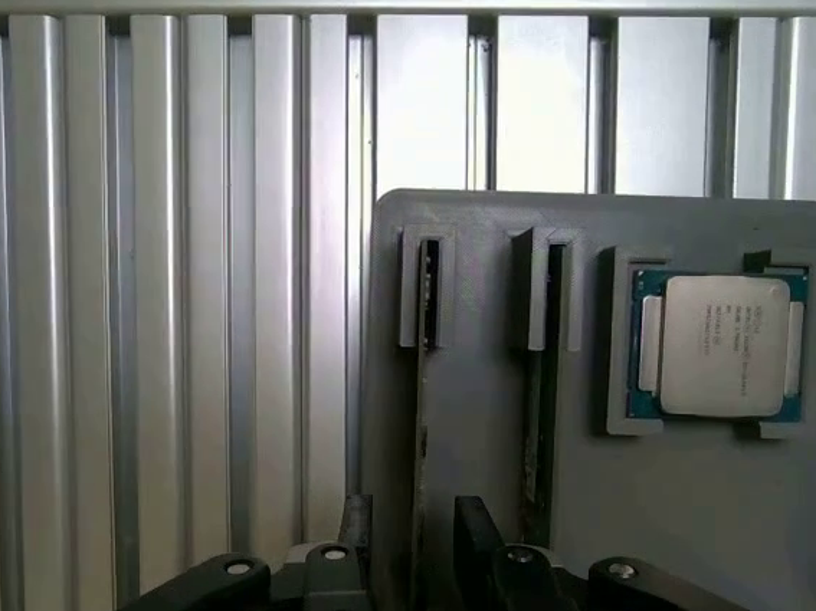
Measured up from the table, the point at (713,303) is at 2.1 centimeters.
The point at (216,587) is 9.7 centimeters above the table.
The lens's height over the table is 18.9 centimeters.
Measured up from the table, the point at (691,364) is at 2.1 centimeters.
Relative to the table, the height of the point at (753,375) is 2.1 centimeters.
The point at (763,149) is 0.0 centimeters above the table.
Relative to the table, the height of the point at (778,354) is 2.1 centimeters.
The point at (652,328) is 2.0 centimeters above the table.
